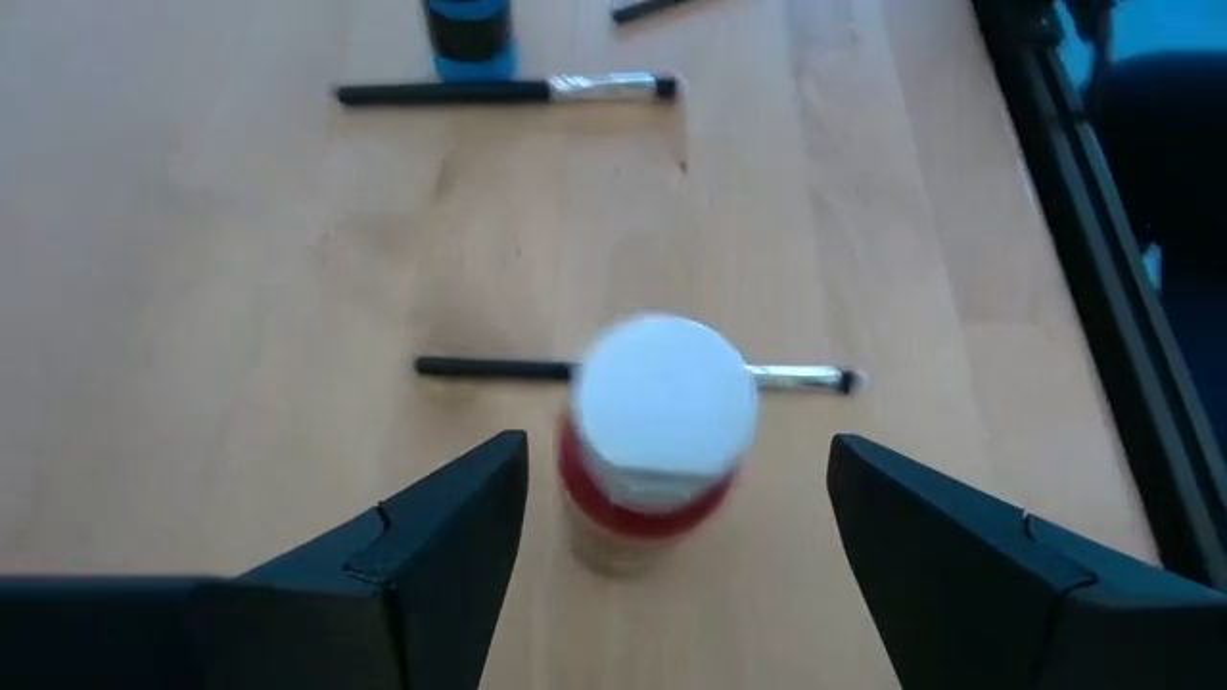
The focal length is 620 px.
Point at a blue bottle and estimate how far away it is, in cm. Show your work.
Location: (474, 39)
Endpoints: (432, 40), (512, 40)
Size in the image = 512 - 432 = 80 px
Real size ~ 3.0 cm
Distance = focal length * real size / size in the image = 620 * 3.0 / 80 = 23.2 cm
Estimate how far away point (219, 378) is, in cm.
19.0
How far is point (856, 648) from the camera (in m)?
0.169
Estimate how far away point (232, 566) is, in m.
0.168
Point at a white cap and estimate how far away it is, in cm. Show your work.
Location: (662, 391)
Endpoints: (572, 413), (756, 413)
Size in the image = 756 - 572 = 184 px
Real size ~ 2.7 cm
Distance = focal length * real size / size in the image = 620 * 2.7 / 184 = 9.1 cm
